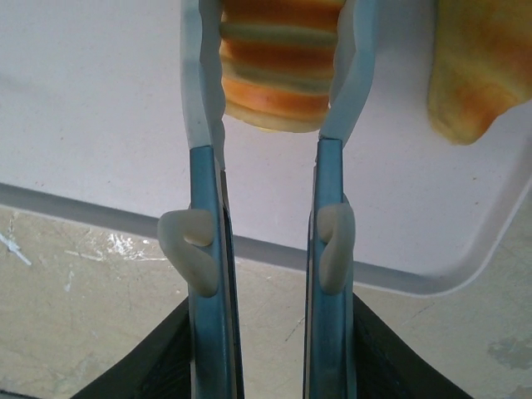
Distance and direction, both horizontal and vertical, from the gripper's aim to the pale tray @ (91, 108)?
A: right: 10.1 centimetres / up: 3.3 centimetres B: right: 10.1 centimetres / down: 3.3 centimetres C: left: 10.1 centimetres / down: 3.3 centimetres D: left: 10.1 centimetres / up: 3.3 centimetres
D
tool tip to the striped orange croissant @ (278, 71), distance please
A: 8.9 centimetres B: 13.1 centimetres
A
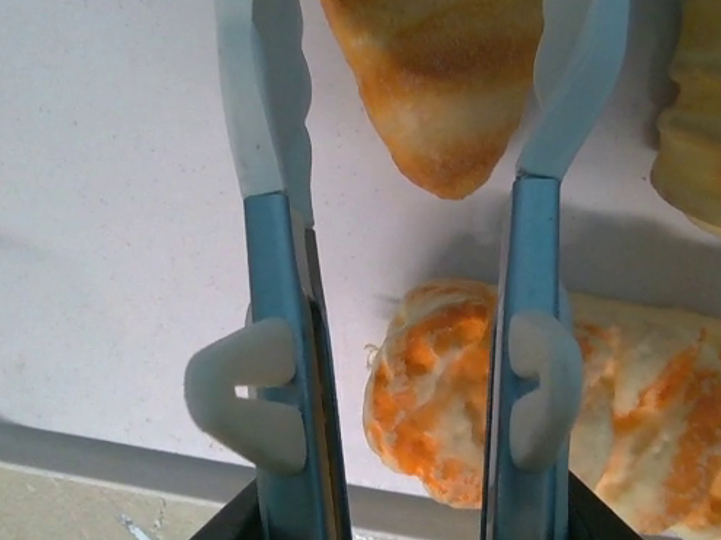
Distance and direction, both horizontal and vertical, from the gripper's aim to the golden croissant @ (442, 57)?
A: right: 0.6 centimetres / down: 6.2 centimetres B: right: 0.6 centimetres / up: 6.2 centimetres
B
